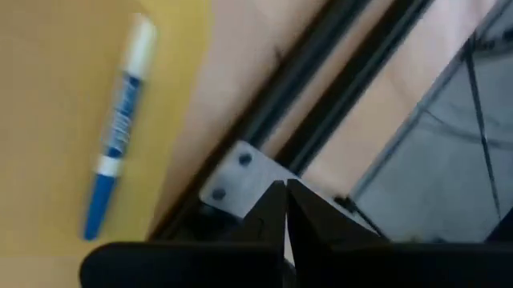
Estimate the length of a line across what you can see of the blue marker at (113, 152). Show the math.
Real size ≈ 14.2 cm
Opposite edges: (91, 239), (147, 18)
Apparent size = √((147 - 91)² + (239 - 18)²) = 228 px
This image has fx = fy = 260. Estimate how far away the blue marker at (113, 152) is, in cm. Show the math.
Depth = focal length · real size / apparent size = 260 · 14.2 / 228 = 16.2 cm
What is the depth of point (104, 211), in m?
0.165
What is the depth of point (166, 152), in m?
0.179
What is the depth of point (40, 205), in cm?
15.3
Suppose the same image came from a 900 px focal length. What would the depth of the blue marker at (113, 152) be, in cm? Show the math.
Depth = focal length · real size / apparent size = 900 · 14.2 / 228 = 56.1 cm
